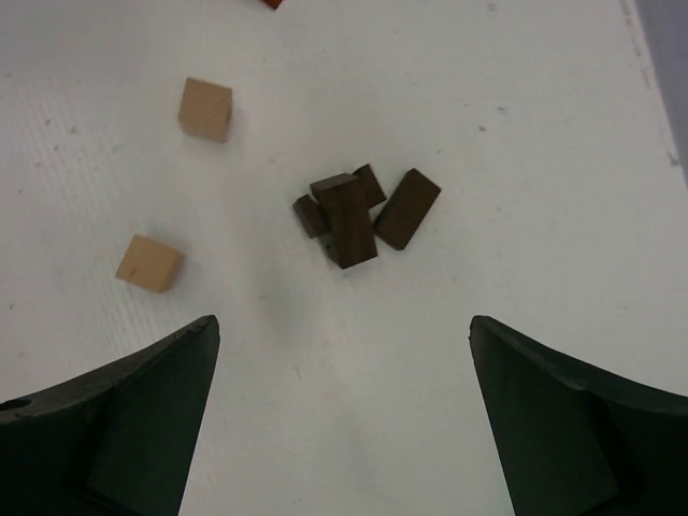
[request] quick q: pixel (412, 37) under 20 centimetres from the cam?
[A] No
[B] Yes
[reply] A
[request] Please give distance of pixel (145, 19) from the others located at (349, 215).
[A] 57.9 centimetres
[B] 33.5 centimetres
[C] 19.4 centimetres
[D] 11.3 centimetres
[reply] C
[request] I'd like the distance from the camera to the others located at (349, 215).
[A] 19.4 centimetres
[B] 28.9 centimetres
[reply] B
